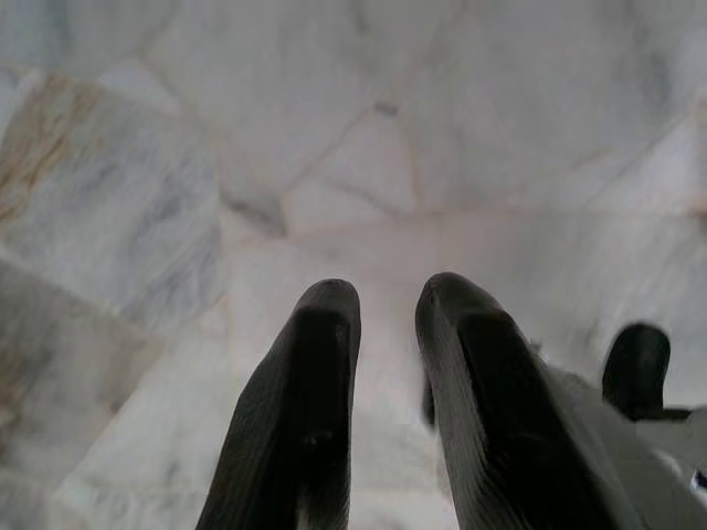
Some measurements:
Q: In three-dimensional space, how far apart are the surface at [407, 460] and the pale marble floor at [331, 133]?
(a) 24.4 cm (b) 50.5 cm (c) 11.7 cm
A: (b) 50.5 cm
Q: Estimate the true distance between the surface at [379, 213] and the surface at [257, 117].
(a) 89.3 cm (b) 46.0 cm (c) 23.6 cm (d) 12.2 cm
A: (c) 23.6 cm
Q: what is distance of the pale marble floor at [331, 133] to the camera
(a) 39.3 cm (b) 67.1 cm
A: (b) 67.1 cm
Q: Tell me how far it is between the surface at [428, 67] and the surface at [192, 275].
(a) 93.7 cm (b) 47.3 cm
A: (b) 47.3 cm
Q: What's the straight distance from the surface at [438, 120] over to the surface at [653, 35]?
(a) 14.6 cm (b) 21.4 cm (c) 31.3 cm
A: (c) 31.3 cm
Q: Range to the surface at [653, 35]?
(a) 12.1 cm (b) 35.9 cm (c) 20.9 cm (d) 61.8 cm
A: (d) 61.8 cm
